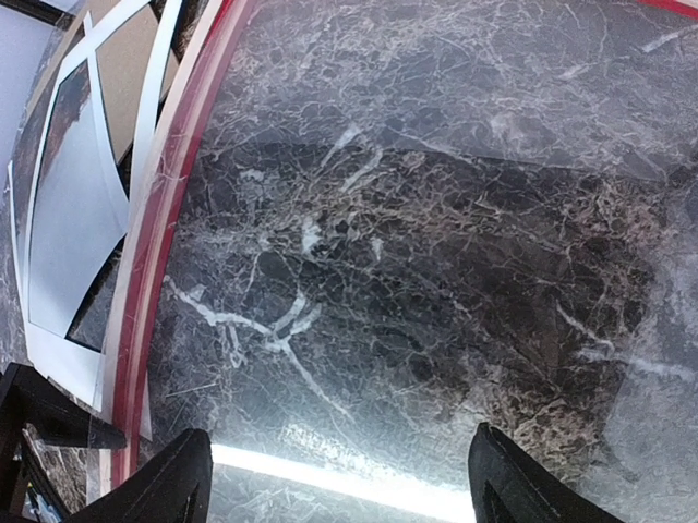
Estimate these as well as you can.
<question>Distance, the spot at (512, 253) to the spot at (173, 154) in centimetres? Tell me briefly.</question>
<answer>About 18.0 centimeters, straight-line.</answer>
<question>From this vantage point, how far off is the spot at (429, 267) in centimetres? Answer in a sentence.</question>
<answer>It's about 13.2 centimeters away.</answer>
<question>Could you work out the distance between the spot at (429, 267) and the spot at (611, 62) in centimetres? Tell me briefly.</question>
<answer>Roughly 10.8 centimeters.</answer>
<question>Estimate the true distance between the spot at (456, 353) and the spot at (233, 257). Answer in centimetres. Tell me briefly.</question>
<answer>Somewhere around 11.1 centimeters.</answer>
<question>Let me know the depth of the spot at (173, 154). Answer in centimetres. Tell me briefly.</question>
<answer>Approximately 19.2 centimeters.</answer>
<question>How far is the spot at (512, 253) from me, looking through this camera in centimetres? Tell me briefly.</question>
<answer>About 11.8 centimeters from the camera.</answer>
<question>Give the range difference of the spot at (233, 257) relative to the spot at (611, 62). Answer in centimetres. Answer in a sentence.</question>
<answer>Depth difference is 7.6 centimeters.</answer>
